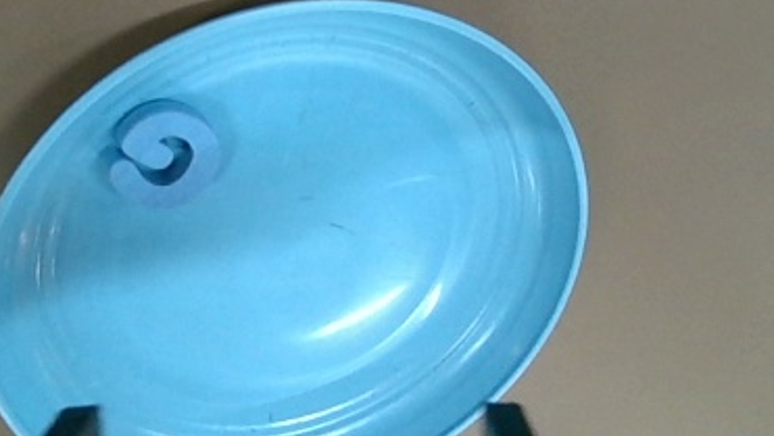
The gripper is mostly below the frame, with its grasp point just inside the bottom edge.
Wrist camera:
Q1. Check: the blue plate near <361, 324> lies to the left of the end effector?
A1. No.

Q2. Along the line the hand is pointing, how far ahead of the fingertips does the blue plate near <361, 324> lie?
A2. 13 cm.

